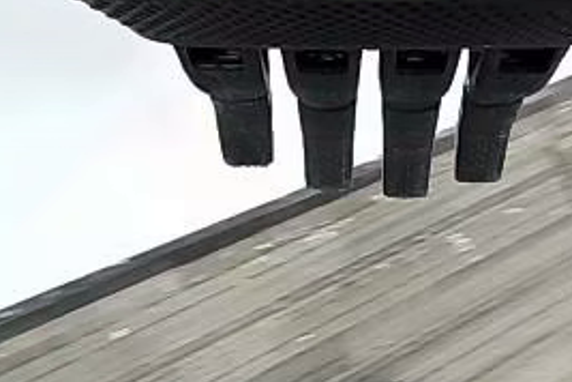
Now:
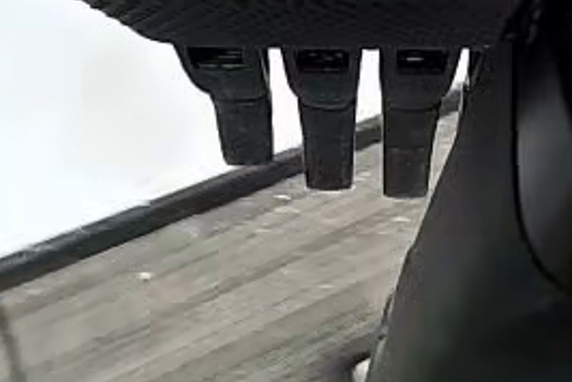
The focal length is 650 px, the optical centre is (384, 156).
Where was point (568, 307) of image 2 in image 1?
on the gripper
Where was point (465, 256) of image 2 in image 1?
on the gripper
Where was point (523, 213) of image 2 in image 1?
on the gripper
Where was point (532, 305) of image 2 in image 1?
on the gripper
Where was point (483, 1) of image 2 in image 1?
on the gripper
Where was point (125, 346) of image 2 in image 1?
out of view
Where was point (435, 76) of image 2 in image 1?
on the gripper
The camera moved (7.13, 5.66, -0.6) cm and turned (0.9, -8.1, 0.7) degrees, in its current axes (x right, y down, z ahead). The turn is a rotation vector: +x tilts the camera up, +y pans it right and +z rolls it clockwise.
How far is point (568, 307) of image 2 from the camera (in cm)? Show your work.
Same point in image 1: it moves with the camera, so can't triangulate
Estimated depth ≈ 6.5 cm
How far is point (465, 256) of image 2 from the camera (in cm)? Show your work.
Same point in image 1: it moves with the camera, so can't triangulate
Estimated depth ≈ 7.2 cm
